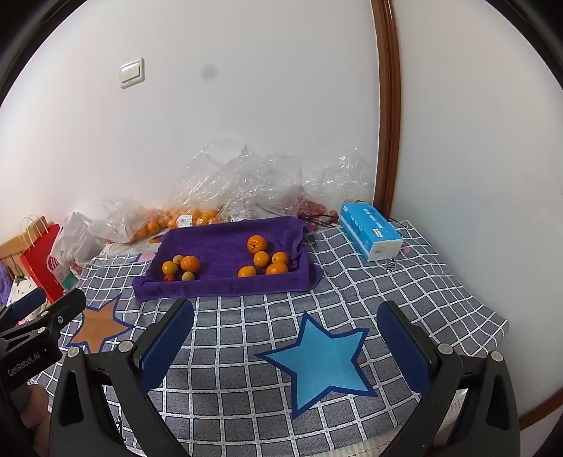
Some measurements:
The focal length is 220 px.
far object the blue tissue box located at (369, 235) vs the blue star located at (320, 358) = blue tissue box
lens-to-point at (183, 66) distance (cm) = 41.7
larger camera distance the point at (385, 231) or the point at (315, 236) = point at (315, 236)
